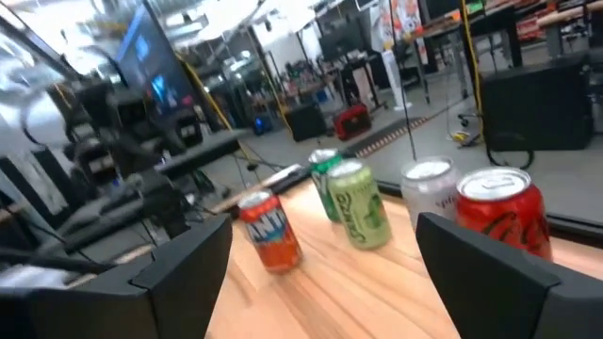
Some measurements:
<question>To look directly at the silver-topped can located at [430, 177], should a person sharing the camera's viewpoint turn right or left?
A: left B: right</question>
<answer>B: right</answer>
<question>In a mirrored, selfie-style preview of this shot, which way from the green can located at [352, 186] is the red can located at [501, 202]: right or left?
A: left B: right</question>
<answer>A: left</answer>
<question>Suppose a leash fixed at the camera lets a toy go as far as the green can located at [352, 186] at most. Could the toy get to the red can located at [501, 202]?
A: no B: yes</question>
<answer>B: yes</answer>
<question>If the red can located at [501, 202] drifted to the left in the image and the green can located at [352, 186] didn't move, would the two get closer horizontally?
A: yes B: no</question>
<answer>A: yes</answer>
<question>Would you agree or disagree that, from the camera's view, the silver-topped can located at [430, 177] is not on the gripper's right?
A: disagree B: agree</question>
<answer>A: disagree</answer>
